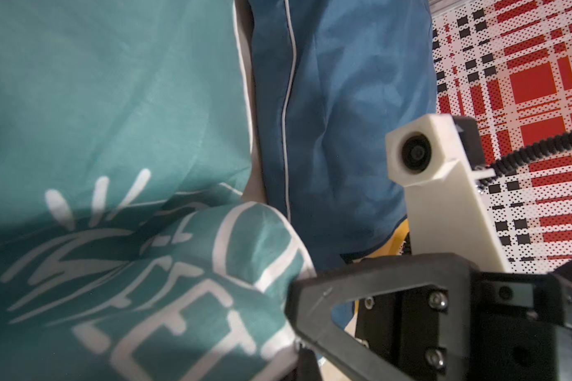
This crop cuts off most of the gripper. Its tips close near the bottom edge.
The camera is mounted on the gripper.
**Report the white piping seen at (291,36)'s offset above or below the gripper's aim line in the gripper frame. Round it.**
Up by 10 cm.

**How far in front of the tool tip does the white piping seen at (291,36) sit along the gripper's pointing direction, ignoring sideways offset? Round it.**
Approximately 21 cm.

